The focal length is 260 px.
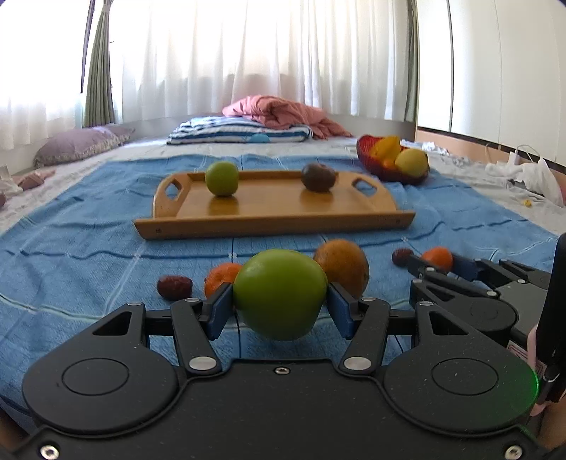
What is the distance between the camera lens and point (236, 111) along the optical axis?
1.290 meters

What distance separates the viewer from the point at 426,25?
4.009ft

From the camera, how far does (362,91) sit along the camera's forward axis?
5.433 feet

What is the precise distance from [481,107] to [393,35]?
0.964 metres

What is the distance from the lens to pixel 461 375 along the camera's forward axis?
0.047 metres

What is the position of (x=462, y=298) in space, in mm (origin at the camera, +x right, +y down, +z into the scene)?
(110, 46, 128)

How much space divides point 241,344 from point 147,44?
74.29 inches

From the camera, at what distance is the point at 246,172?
0.517 m

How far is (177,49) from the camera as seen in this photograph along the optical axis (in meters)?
1.354

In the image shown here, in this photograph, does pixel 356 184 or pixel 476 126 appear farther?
pixel 476 126

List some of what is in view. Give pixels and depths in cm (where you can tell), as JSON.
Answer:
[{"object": "dark brown fruit", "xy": [318, 177], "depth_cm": 45.0}, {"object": "red date", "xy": [175, 287], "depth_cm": 19.3}, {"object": "green apple", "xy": [279, 299], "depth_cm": 12.5}, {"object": "wooden tray", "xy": [272, 212]}, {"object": "blue cloth", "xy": [88, 248], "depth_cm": 26.0}, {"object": "green fruit", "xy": [222, 179], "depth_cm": 39.4}]

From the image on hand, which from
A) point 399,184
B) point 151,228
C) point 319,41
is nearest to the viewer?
point 151,228

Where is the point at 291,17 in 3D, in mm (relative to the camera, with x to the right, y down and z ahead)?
(61, -1387, 1390)

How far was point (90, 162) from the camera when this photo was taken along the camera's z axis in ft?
2.600

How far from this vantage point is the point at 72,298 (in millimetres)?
173

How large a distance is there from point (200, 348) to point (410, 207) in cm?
42.3

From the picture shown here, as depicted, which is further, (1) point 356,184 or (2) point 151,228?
(1) point 356,184

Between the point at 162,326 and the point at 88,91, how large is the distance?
1.777 meters
